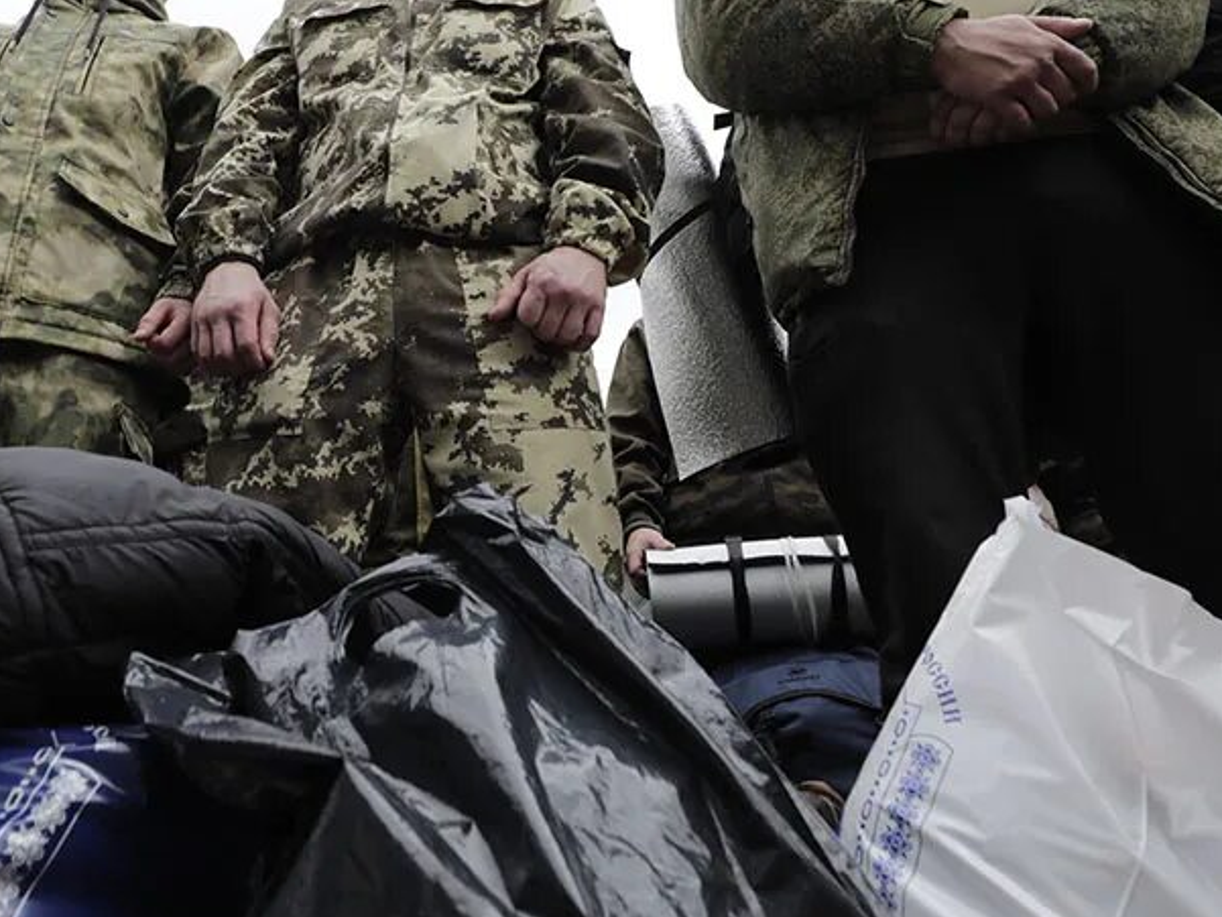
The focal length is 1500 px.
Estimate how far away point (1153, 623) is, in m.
0.96
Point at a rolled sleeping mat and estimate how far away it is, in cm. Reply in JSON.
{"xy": [706, 322], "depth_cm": 218.0}
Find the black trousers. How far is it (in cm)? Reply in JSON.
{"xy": [1090, 379], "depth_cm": 128.4}
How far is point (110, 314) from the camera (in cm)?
174.7
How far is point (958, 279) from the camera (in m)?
1.30
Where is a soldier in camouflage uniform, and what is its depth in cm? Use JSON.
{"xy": [1007, 200], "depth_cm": 130.7}
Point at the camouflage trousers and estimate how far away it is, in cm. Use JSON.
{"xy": [409, 401], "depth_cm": 149.3}
